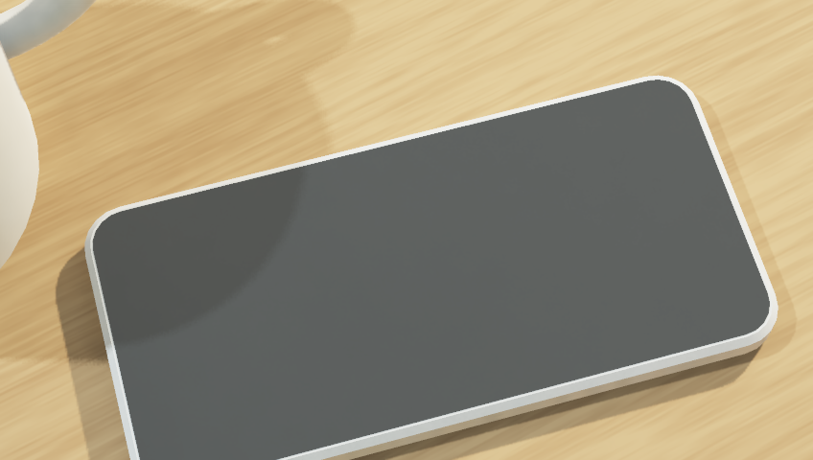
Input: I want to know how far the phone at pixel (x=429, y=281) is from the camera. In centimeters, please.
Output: Roughly 38.3 centimetres from the viewpoint.
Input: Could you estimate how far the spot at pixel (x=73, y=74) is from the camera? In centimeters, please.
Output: The spot at pixel (x=73, y=74) sits about 41.4 centimetres away.
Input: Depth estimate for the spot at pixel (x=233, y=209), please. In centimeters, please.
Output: Approximately 39.0 centimetres.
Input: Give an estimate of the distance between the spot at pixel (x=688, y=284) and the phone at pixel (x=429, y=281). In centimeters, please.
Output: approx 5.6 centimetres
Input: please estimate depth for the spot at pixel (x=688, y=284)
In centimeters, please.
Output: I'd say 38.2 centimetres.
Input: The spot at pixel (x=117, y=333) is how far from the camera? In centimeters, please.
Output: I'd say 37.8 centimetres.
